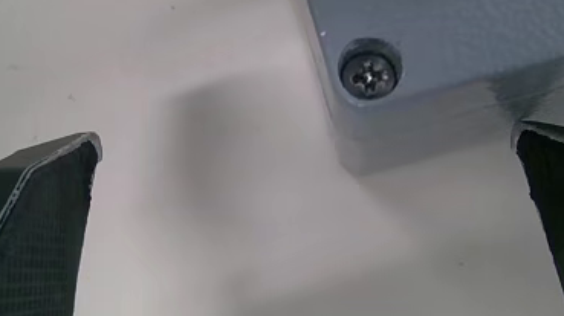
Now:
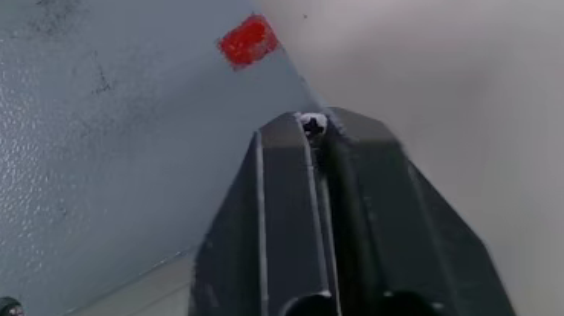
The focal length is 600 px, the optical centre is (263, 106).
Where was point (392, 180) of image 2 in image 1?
on the gripper
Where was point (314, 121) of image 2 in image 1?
on the gripper
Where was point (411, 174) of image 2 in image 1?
on the gripper
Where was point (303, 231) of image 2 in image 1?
on the gripper
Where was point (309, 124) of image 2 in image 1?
on the gripper
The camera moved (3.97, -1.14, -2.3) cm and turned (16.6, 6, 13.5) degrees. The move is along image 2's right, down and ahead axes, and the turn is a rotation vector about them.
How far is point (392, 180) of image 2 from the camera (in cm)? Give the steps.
In image 1: it moves with the camera, so can't triangulate
Estimated depth ≈ 7.1 cm
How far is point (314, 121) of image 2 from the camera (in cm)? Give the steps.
In image 1: it moves with the camera, so can't triangulate
Estimated depth ≈ 9.4 cm
